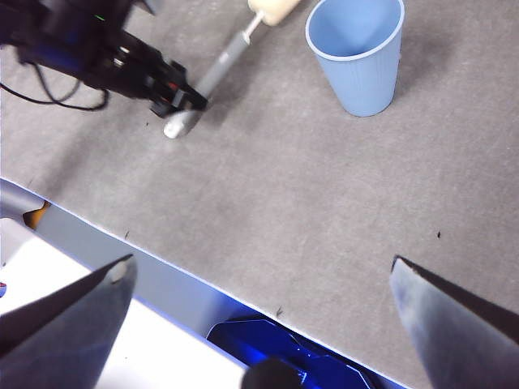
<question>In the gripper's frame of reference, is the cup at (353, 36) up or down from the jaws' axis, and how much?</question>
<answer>Up 3.4 in.</answer>
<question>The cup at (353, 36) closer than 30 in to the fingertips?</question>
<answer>Yes.</answer>
